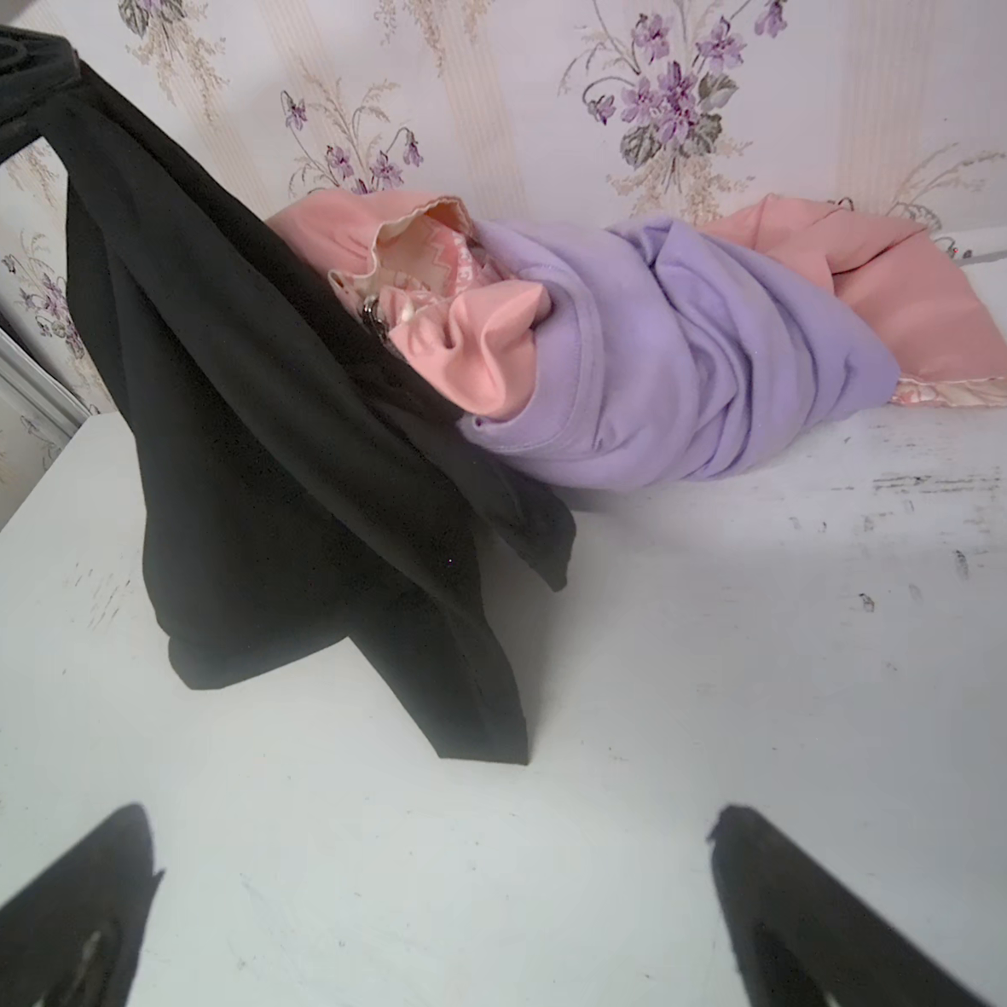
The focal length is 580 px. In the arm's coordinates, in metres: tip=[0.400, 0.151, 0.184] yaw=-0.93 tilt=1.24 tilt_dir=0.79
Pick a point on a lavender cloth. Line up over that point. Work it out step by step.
Lavender cloth: pixel (698, 353)
Spot straight below the gripper: (616, 965)
Error right in the picture: about 0.098 m
Error up in the picture: about 0.200 m
Picture right, in the arm's axes = (cos(yaw), sin(yaw)) = (cos(-0.93), sin(-0.93)) = (0.598, -0.802)
Picture up, in the arm's axes = (-sin(yaw), cos(yaw)) = (0.802, 0.598)
Move = error right * picture right + error up * picture up = 0.098 * (0.598, -0.802) + 0.200 * (0.802, 0.598) = (0.219, 0.041) m
New position = tip + move = (0.400, 0.151) + (0.219, 0.041) = (0.619, 0.192) m
Length of the move = sqrt(0.219^2 + 0.041^2) = 0.223 m
Lined up to begin with (within 0.02 m)? 0.223 >= 0.02, so no
